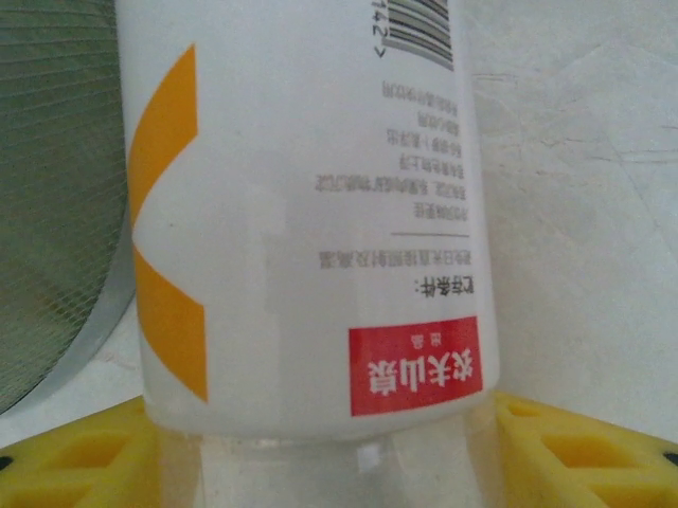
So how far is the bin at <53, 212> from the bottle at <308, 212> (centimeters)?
8.0cm

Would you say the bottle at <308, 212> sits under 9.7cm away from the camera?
yes

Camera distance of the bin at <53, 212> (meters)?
0.104m

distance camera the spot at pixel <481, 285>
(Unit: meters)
0.074m

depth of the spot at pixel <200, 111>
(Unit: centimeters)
6.2cm

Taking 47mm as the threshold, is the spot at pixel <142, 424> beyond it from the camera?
yes

